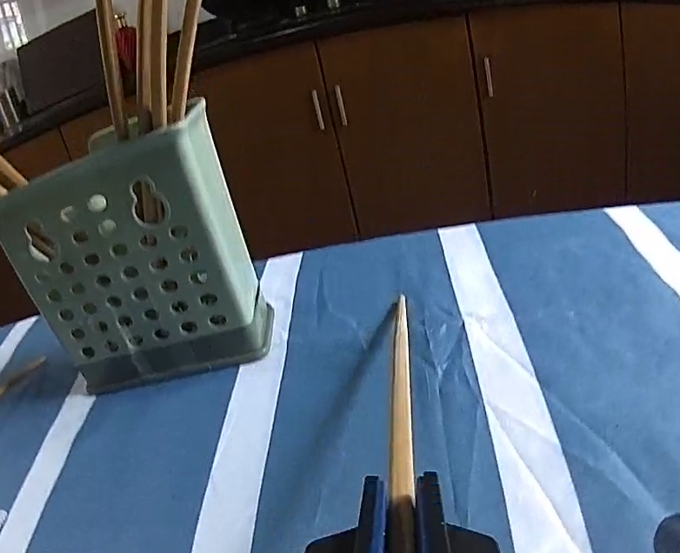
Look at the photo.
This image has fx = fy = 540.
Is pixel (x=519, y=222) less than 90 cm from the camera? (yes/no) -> Yes.
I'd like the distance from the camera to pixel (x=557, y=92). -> Pixel (x=557, y=92) sits about 127.3 cm away.
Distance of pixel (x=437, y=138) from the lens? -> I'd say 136.1 cm.
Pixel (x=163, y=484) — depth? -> Approximately 23.5 cm.
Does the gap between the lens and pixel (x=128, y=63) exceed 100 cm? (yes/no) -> Yes.
